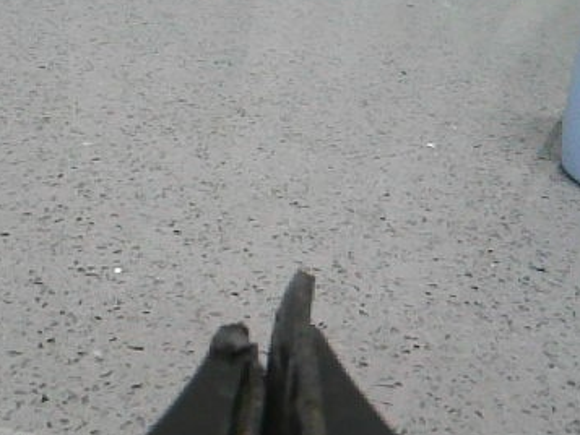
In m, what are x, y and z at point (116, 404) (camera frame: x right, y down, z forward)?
(-0.043, 0.046, 0.196)

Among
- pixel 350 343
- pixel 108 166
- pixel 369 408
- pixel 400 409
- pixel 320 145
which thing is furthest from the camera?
pixel 320 145

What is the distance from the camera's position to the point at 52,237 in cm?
25.3

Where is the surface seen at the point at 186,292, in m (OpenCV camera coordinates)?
(-0.031, 0.023, 0.239)

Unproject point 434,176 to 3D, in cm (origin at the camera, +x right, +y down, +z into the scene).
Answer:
(6.1, -1.8, 33.9)

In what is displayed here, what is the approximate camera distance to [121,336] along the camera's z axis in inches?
8.59

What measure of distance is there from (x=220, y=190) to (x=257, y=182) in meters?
0.017

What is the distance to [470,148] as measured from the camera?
0.371m

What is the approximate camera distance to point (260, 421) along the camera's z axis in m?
0.112

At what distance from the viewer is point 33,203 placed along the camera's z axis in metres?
0.269

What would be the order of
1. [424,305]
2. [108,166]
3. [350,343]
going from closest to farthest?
[350,343], [424,305], [108,166]

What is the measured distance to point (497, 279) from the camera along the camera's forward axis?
27.5cm

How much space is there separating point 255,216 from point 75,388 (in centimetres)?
10.5

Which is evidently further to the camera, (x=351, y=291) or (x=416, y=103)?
(x=416, y=103)

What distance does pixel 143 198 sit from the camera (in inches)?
11.18

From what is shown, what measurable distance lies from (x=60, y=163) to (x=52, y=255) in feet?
0.201

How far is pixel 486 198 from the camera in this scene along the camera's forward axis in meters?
0.329

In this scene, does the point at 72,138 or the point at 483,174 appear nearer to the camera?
the point at 72,138

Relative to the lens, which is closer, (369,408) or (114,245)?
(369,408)

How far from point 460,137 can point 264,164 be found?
111 mm

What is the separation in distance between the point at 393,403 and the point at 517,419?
3.3 centimetres

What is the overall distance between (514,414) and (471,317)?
4.2cm

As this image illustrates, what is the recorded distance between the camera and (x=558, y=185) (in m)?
0.351
